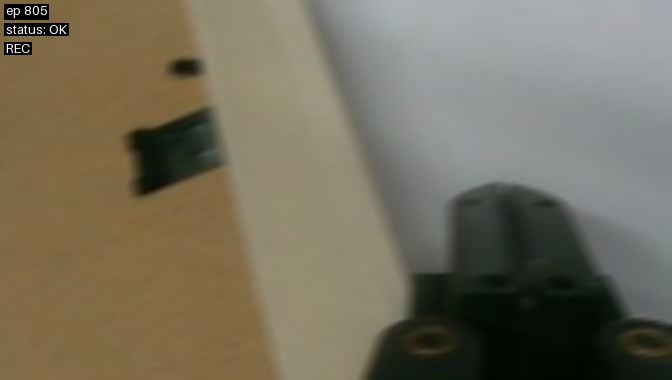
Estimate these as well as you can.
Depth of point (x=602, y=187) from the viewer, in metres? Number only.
0.115

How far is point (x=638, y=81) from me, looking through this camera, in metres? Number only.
0.123

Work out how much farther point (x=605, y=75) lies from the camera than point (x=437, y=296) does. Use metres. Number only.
0.039

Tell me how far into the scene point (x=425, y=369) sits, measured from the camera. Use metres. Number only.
0.067

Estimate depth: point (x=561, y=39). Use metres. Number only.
0.133

